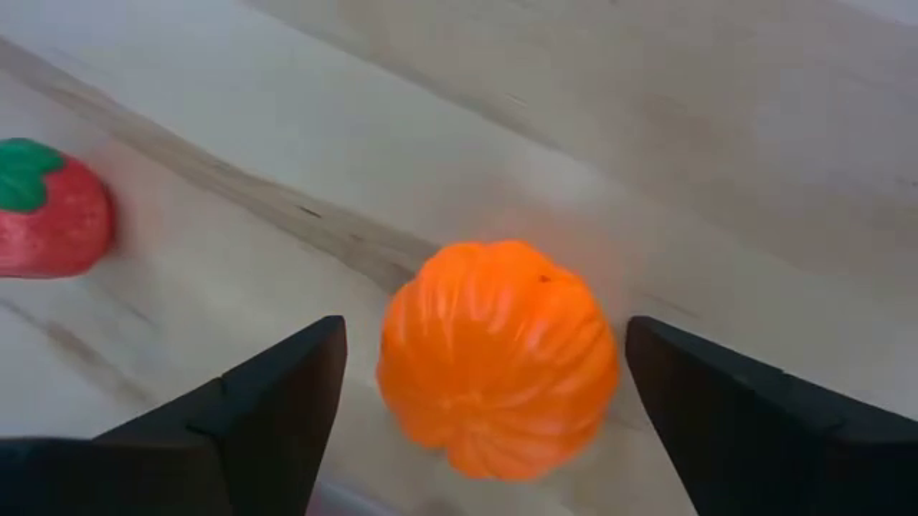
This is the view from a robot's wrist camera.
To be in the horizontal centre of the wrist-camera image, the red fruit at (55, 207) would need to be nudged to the right.
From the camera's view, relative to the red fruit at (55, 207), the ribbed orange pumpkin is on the right.
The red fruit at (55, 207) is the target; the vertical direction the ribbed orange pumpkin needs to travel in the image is up.
